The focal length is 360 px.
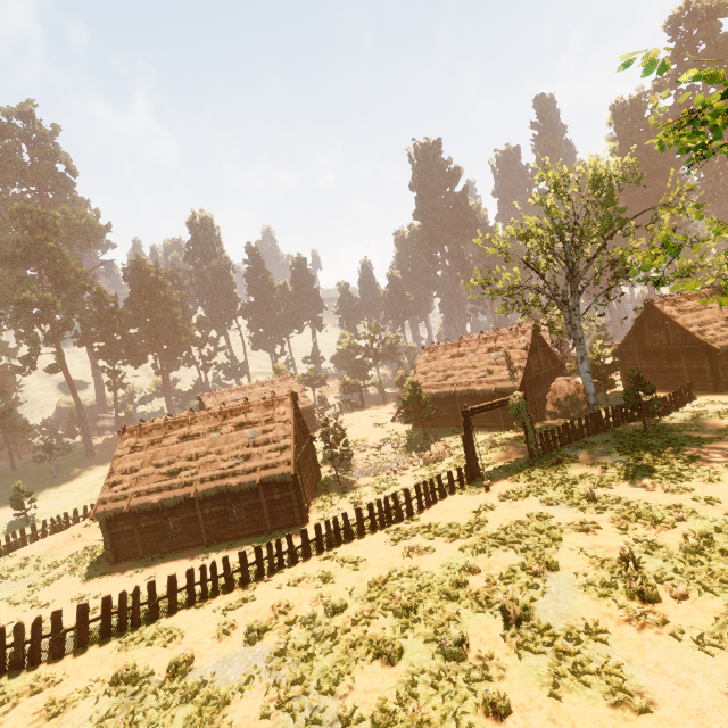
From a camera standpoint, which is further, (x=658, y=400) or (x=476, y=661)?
(x=658, y=400)

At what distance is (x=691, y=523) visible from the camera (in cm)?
1118

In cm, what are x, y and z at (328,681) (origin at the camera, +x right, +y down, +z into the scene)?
(-82, 730, 836)

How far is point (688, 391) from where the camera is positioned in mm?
27094

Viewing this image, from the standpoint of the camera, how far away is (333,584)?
40.5ft

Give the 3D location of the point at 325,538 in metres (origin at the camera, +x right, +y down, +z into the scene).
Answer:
(-1.71, 7.83, 16.33)

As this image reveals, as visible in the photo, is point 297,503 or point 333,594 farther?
point 297,503

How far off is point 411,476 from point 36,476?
49.3 m

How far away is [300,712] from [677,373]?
120ft

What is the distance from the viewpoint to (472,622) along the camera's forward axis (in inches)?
358

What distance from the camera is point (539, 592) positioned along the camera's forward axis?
31.3ft

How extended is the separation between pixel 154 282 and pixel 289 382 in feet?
105

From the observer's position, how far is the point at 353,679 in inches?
324

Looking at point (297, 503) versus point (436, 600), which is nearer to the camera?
point (436, 600)

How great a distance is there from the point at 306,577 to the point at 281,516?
10.1 metres

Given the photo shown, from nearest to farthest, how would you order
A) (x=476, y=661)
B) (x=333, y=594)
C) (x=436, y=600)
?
(x=476, y=661) → (x=436, y=600) → (x=333, y=594)

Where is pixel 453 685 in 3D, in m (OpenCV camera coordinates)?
(1.85, 6.65, 7.53)

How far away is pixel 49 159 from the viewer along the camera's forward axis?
66188 millimetres

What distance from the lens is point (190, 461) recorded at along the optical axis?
23.6 m

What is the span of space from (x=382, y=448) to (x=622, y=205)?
69.8m

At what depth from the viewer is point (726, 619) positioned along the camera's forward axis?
751 centimetres

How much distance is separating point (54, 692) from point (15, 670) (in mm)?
1858

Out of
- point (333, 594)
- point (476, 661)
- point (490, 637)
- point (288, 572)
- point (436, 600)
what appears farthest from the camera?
point (288, 572)
